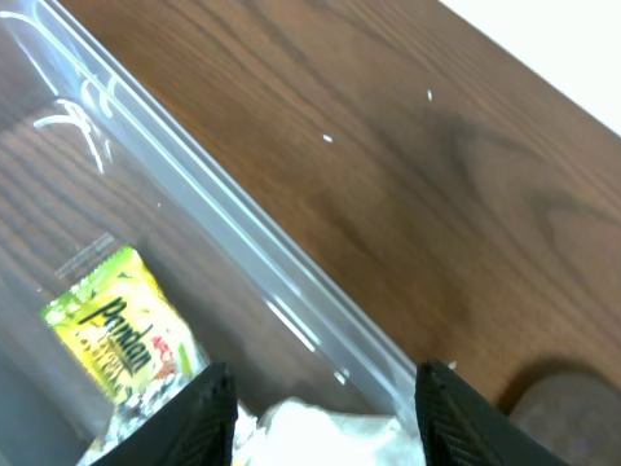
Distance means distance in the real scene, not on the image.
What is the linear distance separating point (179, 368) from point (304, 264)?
9.1 centimetres

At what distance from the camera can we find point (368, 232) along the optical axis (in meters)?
0.270

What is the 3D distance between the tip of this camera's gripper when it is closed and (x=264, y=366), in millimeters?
152

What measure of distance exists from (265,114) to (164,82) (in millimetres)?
68

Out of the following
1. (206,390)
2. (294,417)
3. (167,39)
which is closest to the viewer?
(206,390)

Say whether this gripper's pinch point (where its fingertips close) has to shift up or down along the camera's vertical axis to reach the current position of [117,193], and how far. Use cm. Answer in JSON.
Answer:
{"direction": "up", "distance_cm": 5.7}

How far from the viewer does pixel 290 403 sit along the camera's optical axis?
211 millimetres

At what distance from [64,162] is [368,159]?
0.188 metres

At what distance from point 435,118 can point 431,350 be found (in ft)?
0.533

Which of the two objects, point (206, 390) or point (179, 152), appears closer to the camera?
point (206, 390)

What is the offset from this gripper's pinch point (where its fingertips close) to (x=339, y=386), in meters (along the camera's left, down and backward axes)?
(-0.014, 0.055, -0.147)

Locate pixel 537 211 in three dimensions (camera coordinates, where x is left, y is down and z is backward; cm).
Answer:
(-16.2, -1.5, -29.3)

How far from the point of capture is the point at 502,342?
26.3 cm

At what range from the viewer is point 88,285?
230mm

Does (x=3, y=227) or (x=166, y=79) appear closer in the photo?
(x=3, y=227)

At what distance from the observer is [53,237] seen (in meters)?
0.242

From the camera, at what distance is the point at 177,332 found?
0.725ft

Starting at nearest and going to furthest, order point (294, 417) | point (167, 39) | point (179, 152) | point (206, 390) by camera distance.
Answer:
point (206, 390) → point (294, 417) → point (179, 152) → point (167, 39)

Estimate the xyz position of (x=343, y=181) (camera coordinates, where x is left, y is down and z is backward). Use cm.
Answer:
(-2.2, -3.4, -27.7)

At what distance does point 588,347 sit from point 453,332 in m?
0.097

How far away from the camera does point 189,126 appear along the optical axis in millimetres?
272

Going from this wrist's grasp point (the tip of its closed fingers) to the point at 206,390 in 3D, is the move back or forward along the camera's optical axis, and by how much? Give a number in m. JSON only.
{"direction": "back", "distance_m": 0.018}

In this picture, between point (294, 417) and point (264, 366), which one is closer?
point (294, 417)

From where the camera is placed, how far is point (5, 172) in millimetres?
249

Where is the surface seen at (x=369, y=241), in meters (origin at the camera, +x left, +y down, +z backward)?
(-0.038, 0.005, -0.268)

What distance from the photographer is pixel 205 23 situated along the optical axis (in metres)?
0.294

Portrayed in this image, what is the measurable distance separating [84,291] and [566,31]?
35.4 centimetres
